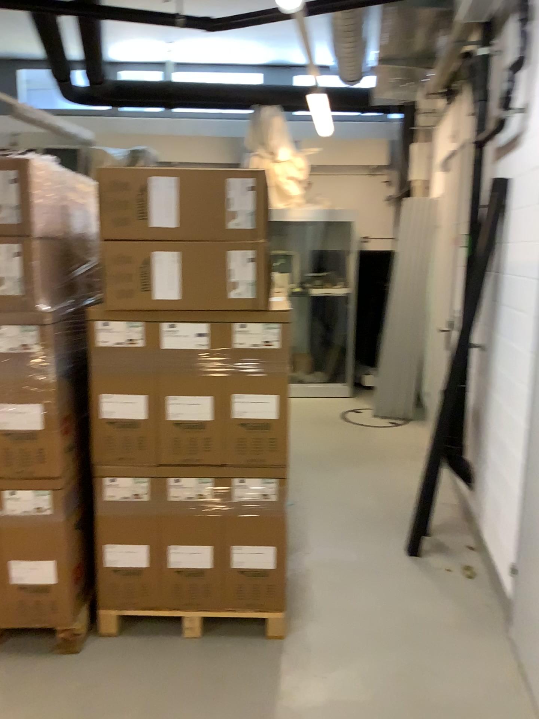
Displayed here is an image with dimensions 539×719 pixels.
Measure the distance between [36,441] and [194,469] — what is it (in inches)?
23.5

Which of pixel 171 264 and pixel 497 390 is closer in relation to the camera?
pixel 171 264

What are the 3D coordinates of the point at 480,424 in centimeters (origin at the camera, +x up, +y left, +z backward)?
(-40, -118, -332)

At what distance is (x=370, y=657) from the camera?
237 centimetres

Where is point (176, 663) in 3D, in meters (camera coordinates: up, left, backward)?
(-1.21, 0.36, -2.33)

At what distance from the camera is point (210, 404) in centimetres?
231

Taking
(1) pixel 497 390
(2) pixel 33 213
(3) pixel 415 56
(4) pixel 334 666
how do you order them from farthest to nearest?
(3) pixel 415 56 > (1) pixel 497 390 > (4) pixel 334 666 > (2) pixel 33 213

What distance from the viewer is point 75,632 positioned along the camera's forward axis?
2416 mm

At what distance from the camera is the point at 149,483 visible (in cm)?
237

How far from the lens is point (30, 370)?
216 cm

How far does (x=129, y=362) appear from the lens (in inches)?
90.0

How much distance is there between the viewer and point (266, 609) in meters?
2.48

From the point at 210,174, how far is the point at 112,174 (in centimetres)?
36

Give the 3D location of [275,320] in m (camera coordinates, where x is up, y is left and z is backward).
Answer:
(0.12, -0.03, -2.30)

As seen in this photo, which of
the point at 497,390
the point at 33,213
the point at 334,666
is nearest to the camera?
the point at 33,213

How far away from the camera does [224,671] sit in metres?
2.29

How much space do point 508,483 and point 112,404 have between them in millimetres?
1756

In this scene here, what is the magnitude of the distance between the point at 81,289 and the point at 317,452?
2.81 metres

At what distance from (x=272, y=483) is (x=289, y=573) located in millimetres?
812

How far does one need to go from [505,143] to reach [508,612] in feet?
6.78

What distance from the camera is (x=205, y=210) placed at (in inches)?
85.7

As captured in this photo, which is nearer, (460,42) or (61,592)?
(61,592)

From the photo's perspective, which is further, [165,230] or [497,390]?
[497,390]
